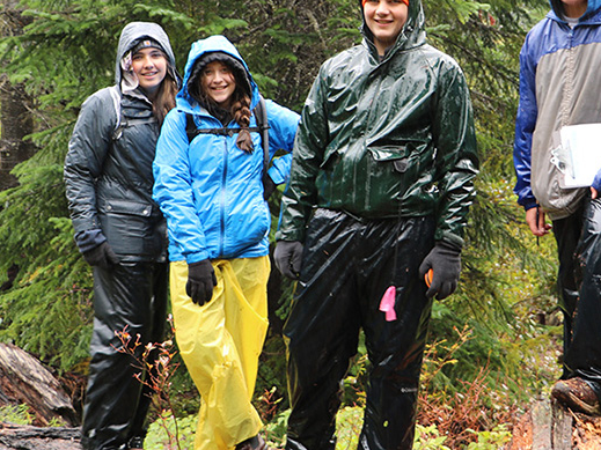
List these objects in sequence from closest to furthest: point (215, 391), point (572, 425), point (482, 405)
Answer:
point (572, 425)
point (215, 391)
point (482, 405)

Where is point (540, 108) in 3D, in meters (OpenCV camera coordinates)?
(1.33, -0.65, 3.85)

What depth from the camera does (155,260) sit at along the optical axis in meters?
4.69

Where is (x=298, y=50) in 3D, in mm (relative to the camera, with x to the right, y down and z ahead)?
(-20, -1835, 7542)

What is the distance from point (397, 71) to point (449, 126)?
15.6 inches

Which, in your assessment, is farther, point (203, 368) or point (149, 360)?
point (149, 360)

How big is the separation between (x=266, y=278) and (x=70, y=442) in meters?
1.82

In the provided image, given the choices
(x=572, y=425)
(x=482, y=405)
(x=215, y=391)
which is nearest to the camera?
(x=572, y=425)

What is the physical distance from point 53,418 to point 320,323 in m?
4.62

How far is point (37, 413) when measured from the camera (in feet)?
25.0

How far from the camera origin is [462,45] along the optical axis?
23.6ft

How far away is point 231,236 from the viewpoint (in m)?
4.22

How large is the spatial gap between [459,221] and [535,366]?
593 cm

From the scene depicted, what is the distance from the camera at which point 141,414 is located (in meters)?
4.97

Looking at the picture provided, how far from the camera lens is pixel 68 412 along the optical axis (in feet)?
25.4

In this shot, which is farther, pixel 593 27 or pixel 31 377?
pixel 31 377

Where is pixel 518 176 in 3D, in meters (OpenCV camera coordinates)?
(1.26, -0.28, 4.07)

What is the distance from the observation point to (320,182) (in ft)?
12.6

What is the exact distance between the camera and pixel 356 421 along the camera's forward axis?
5764 millimetres

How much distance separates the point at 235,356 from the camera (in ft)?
13.9

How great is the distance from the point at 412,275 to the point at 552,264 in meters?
4.13

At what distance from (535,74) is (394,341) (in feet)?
5.60

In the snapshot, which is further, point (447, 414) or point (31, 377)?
point (31, 377)
